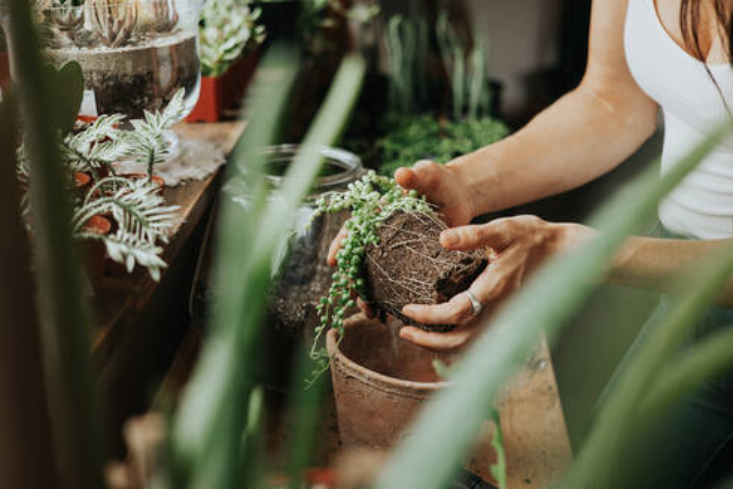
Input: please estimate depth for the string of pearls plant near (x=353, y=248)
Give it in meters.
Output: 0.899 meters.
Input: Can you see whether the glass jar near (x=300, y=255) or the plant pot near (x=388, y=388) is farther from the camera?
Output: The glass jar.
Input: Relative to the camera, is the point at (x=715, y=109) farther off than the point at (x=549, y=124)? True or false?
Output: False.
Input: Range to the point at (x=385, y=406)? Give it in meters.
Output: 0.843 meters.
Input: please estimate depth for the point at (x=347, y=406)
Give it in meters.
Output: 0.871 meters.
